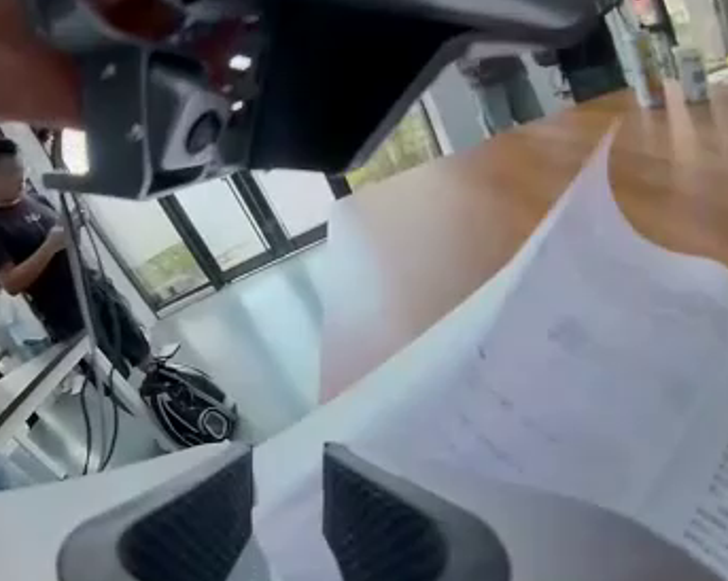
Between pixel (561, 452) and pixel (266, 289), which is at greater depth?
A) pixel (266, 289)
B) pixel (561, 452)
A)
How far is pixel (262, 363) from where the picture was taken?
A) 9.8 feet
B) 3.5 feet
C) 5.8 feet
C)
Next: pixel (451, 446) or pixel (317, 210), which is closer to the camera?
A) pixel (451, 446)
B) pixel (317, 210)
A)
How far away from the viewer does pixel (134, 355) sit?
A) 6.4 feet
B) 4.5 feet
B)
Depth of pixel (274, 219) from the viewer?
A) 9.9 feet
B) 16.9 feet
A)
Can you measure pixel (317, 210) to pixel (266, 289)?
A) 6.3 feet
B) 3.1 feet
B)
Say how far pixel (274, 219) is from pixel (561, 452).
A) 6.4 feet
B) 10.3 feet
B)
